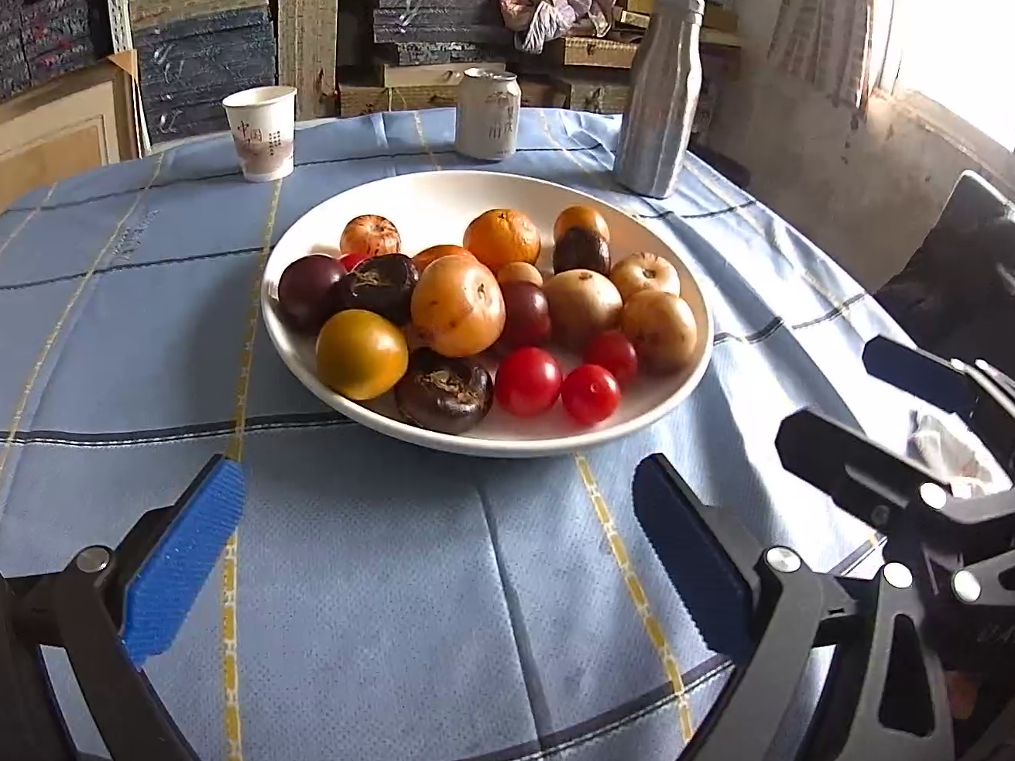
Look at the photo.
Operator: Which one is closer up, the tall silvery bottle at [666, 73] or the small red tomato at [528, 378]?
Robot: small red tomato
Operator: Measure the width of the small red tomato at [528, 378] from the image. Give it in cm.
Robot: 3.0
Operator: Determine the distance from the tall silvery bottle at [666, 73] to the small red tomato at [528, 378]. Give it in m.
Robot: 0.350
